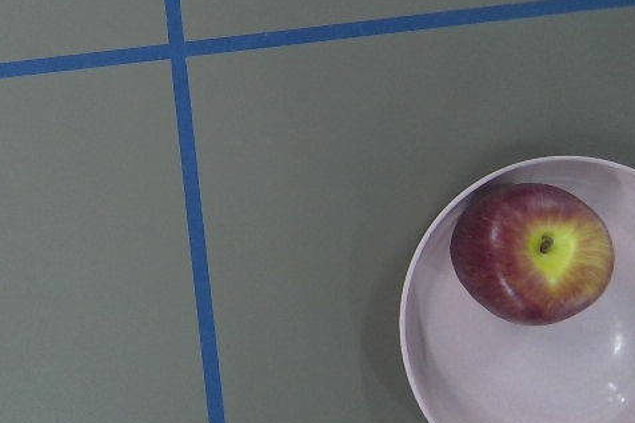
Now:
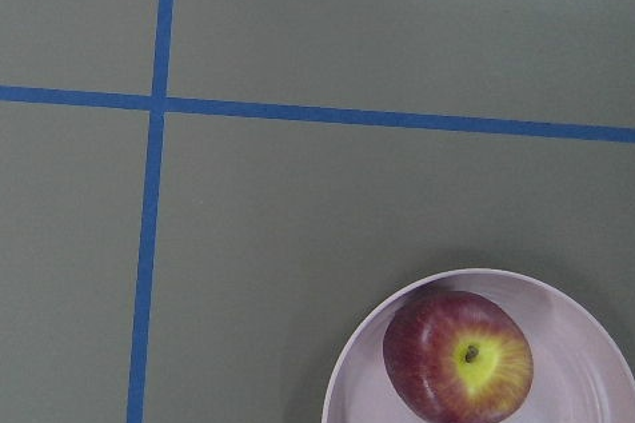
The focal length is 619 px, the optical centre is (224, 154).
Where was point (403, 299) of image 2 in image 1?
[465, 202]
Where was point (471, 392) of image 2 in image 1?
[552, 283]
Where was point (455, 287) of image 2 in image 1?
[517, 180]
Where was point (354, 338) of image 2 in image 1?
[419, 250]
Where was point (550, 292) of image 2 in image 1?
[619, 171]
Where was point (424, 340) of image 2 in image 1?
[494, 238]
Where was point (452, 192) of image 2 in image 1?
[498, 86]
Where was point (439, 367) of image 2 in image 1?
[514, 263]
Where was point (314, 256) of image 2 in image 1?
[364, 177]
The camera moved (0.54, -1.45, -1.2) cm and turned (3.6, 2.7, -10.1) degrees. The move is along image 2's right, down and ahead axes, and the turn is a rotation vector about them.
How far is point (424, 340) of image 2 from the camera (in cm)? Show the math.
Same point in image 1: (494, 238)
Lens distortion: small
With the camera's turn undone = (494, 238) rotated by (-3.6, -2.7, 10.1) degrees = (441, 319)
Disparity in y = 319 − 340 = -21 px
Pixels from centre = 319 − 154 = 165 px
Depth = (focal length × move down − pixels from centre × move ahead) / disparity = (619 × (-1.45) − 165 × (-1.2)) / (-21) = (-897.55 − (-198)) / (-21) = -699.55 / (-21) = 33.3 cm
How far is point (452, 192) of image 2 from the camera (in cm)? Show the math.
Same point in image 1: (498, 86)
Lens distortion: small
With the camera's turn undone = (498, 86) rotated by (-3.6, -2.7, 10.1) degrees = (467, 171)
Disparity in y = 171 − 192 = -21 px
Pixels from centre = 171 − 154 = 17 px
Depth = (focal length × move down − pixels from centre × move ahead) / disparity = (619 × (-1.45) − 17 × (-1.2)) / (-21) = (-897.55 − (-20.4)) / (-21) = -877.15 / (-21) = 41.8 cm
